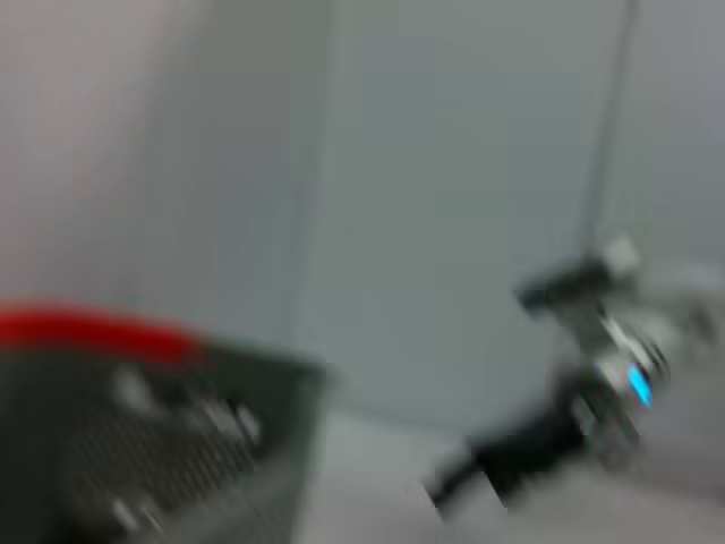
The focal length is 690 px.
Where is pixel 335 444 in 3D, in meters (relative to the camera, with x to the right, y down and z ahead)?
(-0.026, 0.230, 0.943)

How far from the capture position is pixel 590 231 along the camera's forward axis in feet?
2.838

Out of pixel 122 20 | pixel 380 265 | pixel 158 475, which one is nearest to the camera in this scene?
pixel 158 475

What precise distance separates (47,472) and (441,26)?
730 mm

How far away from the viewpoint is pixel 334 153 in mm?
996

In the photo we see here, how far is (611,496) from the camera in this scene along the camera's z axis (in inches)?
33.61

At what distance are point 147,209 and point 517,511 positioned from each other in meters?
0.517

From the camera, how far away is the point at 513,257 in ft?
2.964

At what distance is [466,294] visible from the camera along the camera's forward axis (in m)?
0.929

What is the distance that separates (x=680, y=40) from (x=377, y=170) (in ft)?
1.325

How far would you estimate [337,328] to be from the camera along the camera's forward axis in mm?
1001

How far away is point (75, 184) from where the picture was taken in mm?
587

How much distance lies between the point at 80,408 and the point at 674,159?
0.701m

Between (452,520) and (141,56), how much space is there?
55.5 cm

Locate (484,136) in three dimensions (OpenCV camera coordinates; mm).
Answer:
(171, -186, 916)

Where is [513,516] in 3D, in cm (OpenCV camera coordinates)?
(17.4, 26.3, 76.2)

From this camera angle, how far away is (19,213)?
536 mm

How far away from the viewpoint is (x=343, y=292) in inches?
39.26

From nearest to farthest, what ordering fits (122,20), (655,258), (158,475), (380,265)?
(158,475) → (122,20) → (655,258) → (380,265)

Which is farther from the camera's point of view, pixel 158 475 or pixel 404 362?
pixel 404 362

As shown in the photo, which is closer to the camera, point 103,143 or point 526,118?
point 103,143

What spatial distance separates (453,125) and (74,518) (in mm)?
662

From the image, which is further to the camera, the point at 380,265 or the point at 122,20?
the point at 380,265
